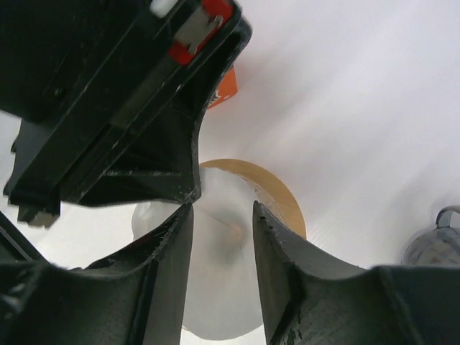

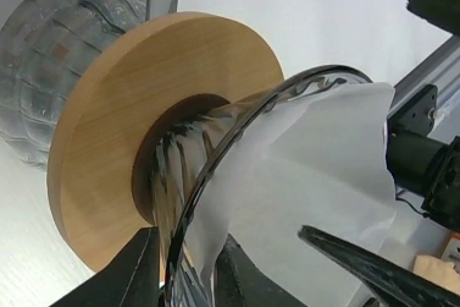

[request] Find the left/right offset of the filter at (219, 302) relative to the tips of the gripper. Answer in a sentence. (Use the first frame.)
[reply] Relative to the jaws, the side-to-side position of the filter at (219, 302) is 3 mm to the left.
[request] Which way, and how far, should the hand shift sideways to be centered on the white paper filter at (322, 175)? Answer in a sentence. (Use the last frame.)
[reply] To be in line with the white paper filter at (322, 175), the fingertips should slide 47 mm to the right.
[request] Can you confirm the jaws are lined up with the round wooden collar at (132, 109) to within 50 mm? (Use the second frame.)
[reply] Yep.
